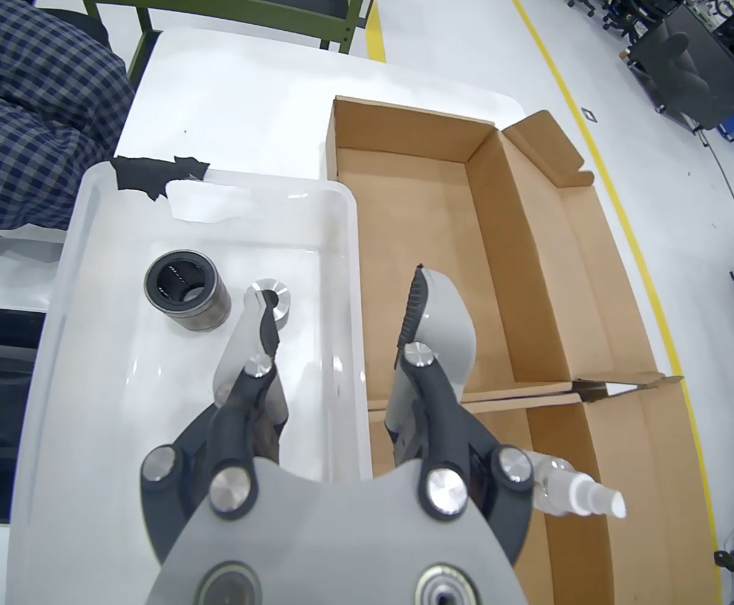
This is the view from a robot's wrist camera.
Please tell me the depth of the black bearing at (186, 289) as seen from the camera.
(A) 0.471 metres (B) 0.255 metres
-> B
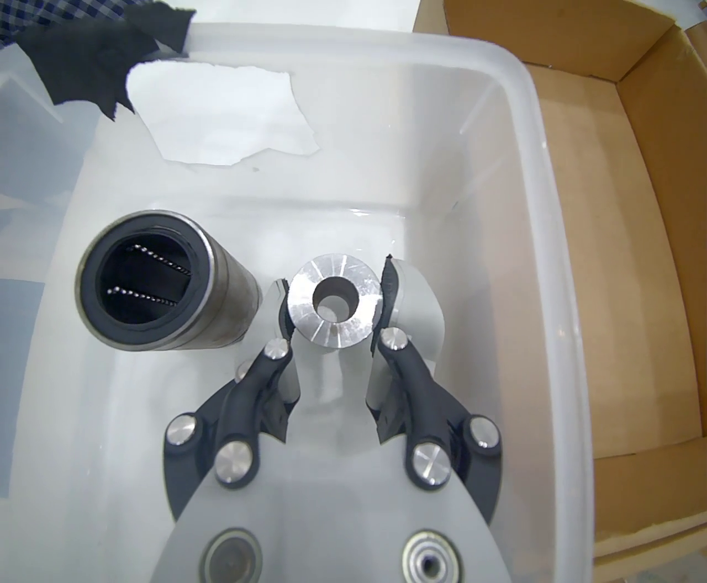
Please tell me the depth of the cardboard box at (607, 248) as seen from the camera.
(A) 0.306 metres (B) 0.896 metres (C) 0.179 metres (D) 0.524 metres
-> C
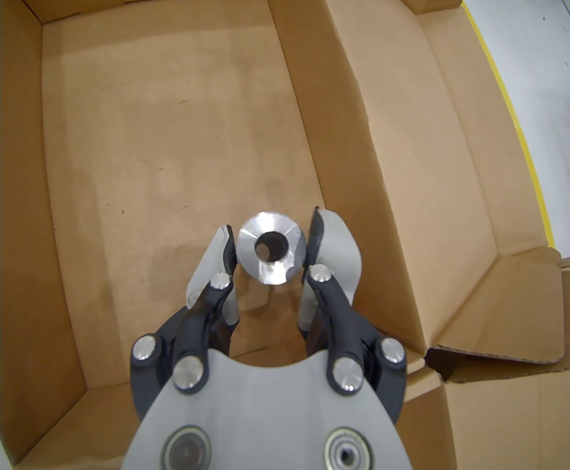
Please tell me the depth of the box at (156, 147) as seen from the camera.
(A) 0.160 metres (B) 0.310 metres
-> A
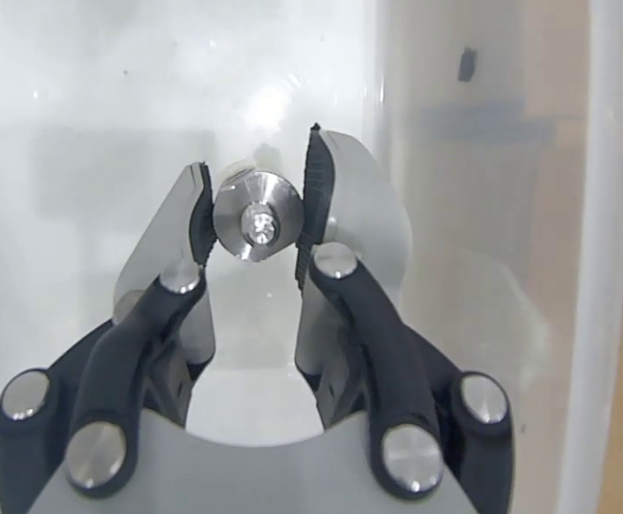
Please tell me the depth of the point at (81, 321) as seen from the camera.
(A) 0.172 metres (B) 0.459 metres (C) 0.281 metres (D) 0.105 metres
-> A
